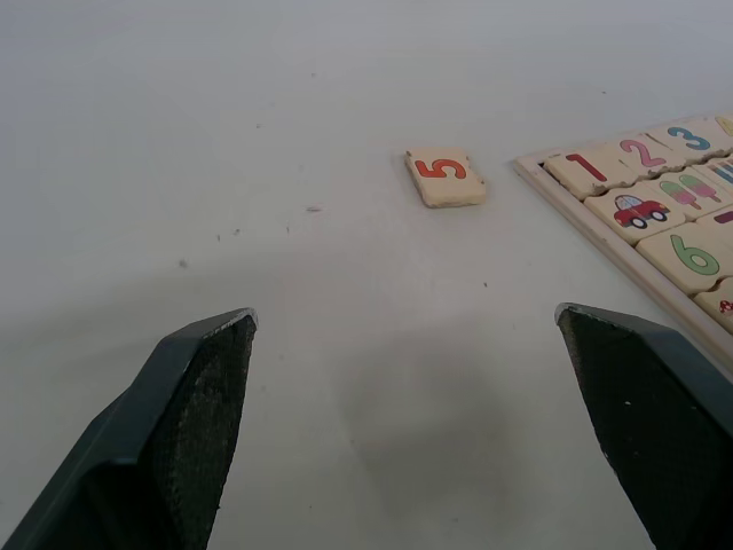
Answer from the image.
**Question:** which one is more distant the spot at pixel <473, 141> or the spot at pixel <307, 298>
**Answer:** the spot at pixel <473, 141>

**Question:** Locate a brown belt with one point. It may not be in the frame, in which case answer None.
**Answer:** None

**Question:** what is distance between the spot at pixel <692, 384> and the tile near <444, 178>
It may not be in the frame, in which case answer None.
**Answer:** approx. 5.4 in

